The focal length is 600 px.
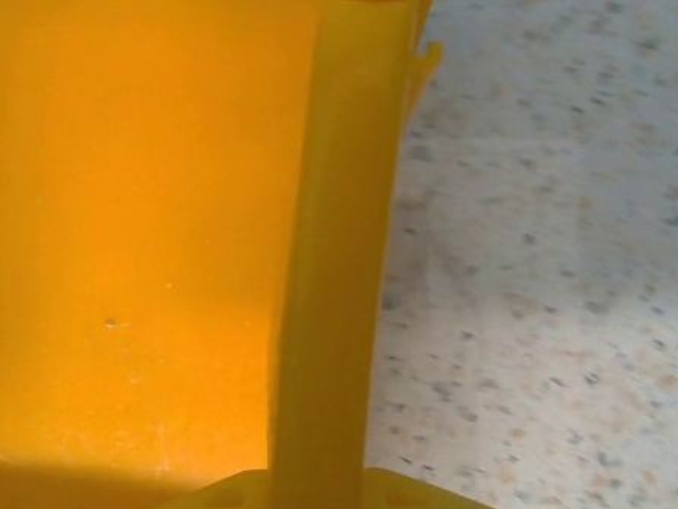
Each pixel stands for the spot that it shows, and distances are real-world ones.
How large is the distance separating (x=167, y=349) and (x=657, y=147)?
12.2 cm

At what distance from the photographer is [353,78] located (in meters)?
0.062

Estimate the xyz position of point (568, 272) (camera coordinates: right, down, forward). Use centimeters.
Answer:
(5.3, 0.4, 14.0)

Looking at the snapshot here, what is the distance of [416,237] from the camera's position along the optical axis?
0.142 metres

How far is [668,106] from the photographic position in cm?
13.9

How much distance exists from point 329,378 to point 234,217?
3.21 inches

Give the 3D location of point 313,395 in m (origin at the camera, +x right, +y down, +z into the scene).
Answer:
(-0.003, 0.015, 0.063)

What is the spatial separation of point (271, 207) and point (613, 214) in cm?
7.8

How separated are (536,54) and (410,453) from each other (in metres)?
0.097

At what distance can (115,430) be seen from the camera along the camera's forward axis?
14.0 cm

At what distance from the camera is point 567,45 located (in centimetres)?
14.0

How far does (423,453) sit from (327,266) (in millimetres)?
94

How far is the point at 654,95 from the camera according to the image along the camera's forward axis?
139mm

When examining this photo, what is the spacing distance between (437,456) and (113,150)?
0.344 ft

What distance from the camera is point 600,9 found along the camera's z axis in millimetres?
140

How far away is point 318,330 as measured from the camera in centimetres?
6.3

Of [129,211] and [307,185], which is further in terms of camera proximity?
[129,211]

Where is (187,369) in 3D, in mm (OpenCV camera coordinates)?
(-36, 27, 139)

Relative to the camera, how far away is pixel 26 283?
0.137 metres

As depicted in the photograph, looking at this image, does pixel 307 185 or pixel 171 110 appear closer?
pixel 307 185

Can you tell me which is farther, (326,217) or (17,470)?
(17,470)
